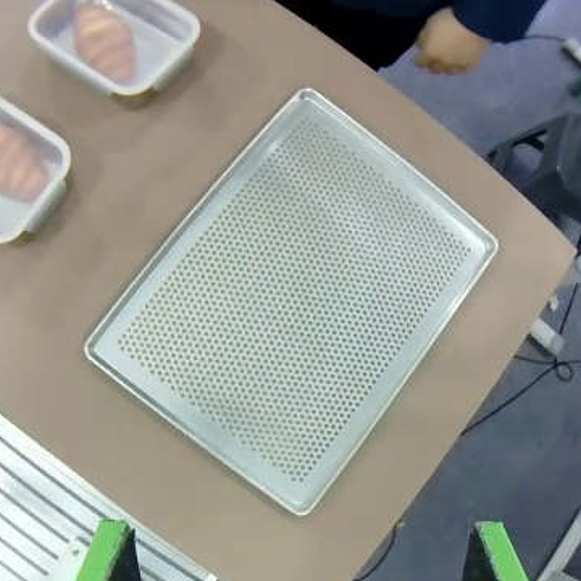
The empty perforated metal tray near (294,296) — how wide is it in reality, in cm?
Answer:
40.7 centimetres.
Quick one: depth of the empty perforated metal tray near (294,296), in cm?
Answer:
64.7 centimetres.
